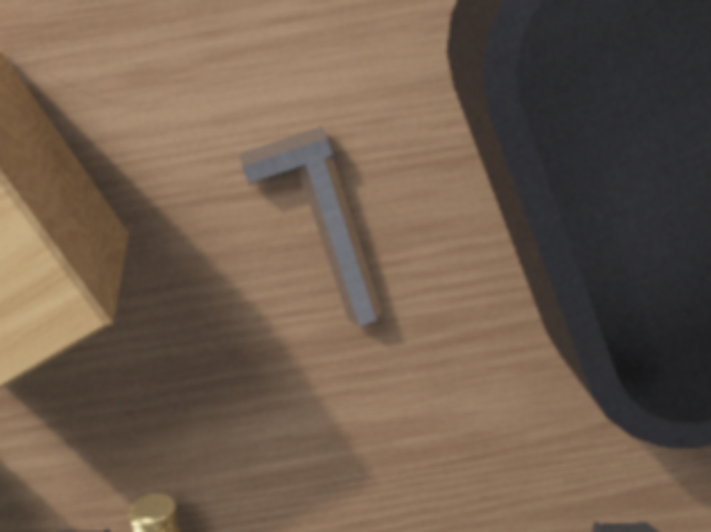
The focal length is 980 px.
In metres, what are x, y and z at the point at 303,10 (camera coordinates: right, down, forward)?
(-0.012, -0.058, 0.219)

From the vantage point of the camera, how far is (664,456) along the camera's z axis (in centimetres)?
28.1

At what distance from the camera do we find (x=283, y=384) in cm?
25.5

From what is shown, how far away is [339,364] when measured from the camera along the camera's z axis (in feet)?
0.837

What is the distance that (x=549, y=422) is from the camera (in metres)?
0.272

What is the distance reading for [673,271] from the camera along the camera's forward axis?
10.08 inches

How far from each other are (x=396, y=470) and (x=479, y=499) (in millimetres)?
26

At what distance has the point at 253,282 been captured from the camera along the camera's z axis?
24.3cm

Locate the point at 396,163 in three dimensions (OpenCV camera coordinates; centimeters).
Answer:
(1.0, -2.5, 23.7)

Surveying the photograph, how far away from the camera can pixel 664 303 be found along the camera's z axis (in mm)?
259

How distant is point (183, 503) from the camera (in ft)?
0.867

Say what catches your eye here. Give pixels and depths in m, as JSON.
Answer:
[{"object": "tray", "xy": [678, 127], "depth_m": 0.241}, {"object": "hex key", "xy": [326, 213], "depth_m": 0.231}]
